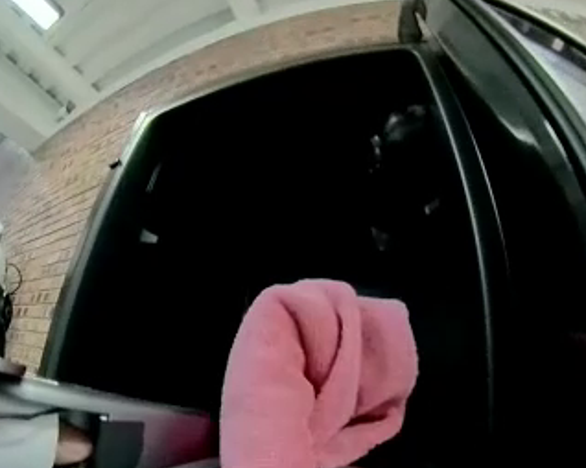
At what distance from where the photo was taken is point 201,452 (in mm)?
101

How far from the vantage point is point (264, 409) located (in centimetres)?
7.0

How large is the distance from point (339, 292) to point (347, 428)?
0.052 meters

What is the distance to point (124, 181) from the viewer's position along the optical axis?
0.313m

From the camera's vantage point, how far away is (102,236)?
10.52 inches

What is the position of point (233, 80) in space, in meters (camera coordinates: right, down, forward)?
(-0.061, -0.170, 0.300)

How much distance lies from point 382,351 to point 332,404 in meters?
0.029

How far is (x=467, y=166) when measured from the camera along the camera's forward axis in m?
0.160

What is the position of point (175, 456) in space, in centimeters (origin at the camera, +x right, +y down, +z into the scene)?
(-5.2, 9.5, 9.0)

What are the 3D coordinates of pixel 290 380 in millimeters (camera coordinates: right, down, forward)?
(0, 46, 79)

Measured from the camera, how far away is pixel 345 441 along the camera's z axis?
81mm

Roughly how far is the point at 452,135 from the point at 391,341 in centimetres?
14.7

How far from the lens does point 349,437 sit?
0.082m

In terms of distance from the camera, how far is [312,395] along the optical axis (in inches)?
3.17

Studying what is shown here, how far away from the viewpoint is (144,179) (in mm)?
342
